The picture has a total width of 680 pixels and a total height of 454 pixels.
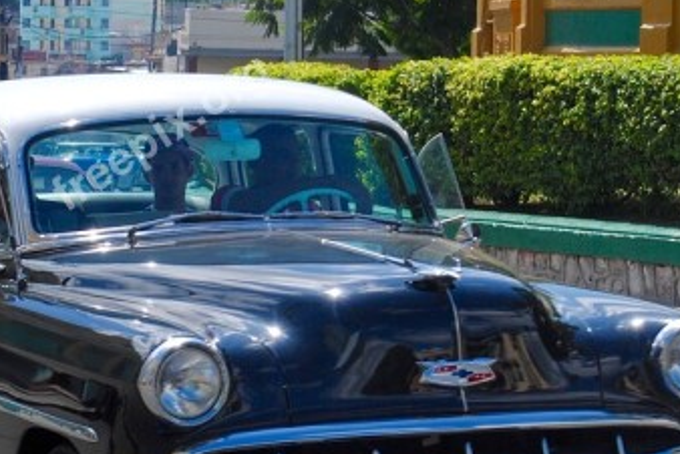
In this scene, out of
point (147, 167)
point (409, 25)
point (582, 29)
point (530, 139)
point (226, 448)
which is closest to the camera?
point (226, 448)

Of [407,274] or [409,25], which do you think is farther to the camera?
[409,25]

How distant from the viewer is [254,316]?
5.76 meters

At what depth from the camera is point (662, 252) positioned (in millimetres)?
18192

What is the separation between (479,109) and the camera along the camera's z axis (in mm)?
22595

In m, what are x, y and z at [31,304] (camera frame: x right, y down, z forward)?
(-0.95, 0.24, 6.33)

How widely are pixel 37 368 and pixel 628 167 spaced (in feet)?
48.4

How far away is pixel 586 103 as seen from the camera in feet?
68.6

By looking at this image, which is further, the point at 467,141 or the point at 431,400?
the point at 467,141

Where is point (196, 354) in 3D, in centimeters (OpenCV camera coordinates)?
(-38, 34, 552)

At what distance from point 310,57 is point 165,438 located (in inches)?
1869

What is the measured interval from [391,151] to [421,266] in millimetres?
1540

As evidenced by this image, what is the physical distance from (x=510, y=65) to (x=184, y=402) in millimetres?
16918

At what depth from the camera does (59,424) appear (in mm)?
5892

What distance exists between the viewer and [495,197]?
22615 millimetres

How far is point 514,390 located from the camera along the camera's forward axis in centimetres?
583

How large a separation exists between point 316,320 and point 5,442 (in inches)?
47.4

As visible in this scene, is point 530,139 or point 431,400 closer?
point 431,400

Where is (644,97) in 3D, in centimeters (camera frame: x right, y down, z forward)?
(291, -124, 2005)

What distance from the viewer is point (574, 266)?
1966 centimetres

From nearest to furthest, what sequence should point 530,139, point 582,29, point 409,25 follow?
point 530,139, point 582,29, point 409,25

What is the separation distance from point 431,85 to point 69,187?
16.7 m

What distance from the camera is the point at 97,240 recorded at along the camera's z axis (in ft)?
22.1
